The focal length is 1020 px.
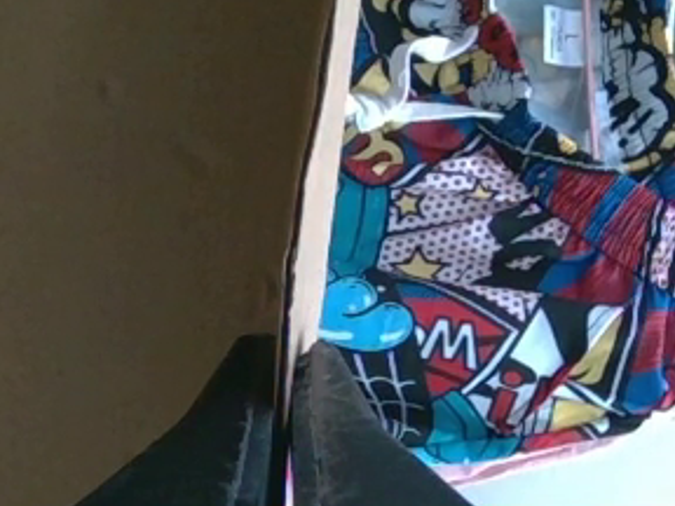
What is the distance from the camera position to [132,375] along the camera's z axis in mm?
175

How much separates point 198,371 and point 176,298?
0.043 feet

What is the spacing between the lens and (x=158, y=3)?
0.169 metres

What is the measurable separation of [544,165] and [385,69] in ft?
0.322

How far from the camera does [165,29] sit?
0.555ft

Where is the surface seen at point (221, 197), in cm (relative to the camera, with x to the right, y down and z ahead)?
(-2.0, -0.9, 17.0)

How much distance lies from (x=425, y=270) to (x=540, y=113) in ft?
0.391

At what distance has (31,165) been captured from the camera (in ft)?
0.568

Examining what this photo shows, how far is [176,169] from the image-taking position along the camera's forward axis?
0.171m

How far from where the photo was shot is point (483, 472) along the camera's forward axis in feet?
2.076

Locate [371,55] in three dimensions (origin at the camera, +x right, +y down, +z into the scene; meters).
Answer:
(0.018, -0.109, 0.556)

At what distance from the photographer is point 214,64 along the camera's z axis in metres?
0.169

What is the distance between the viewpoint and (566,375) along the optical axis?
0.527m

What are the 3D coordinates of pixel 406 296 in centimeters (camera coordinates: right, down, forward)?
(3.5, 2.2, 52.7)

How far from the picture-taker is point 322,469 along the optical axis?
0.093 metres

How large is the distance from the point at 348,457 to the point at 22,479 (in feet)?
0.334

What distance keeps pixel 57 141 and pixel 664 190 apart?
447 mm
